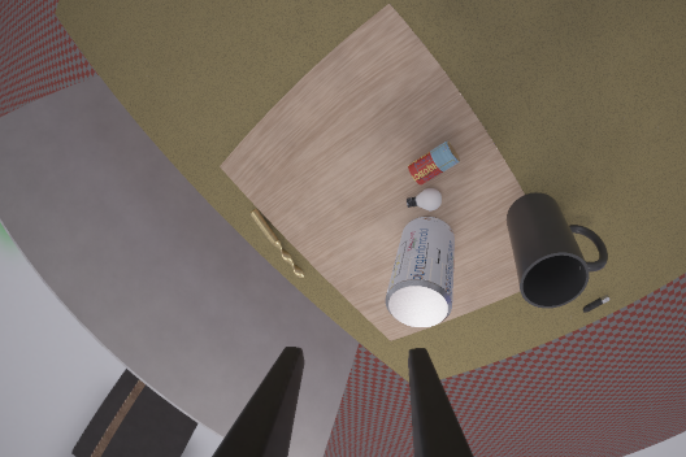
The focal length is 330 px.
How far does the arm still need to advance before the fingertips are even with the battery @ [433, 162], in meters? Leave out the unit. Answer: 0.242
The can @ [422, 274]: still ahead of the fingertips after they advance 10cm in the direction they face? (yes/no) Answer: yes
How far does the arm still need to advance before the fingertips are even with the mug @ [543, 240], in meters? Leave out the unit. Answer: 0.162
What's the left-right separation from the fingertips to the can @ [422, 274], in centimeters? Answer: right 5.0
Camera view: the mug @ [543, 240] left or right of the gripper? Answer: right
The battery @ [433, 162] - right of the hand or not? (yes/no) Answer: yes
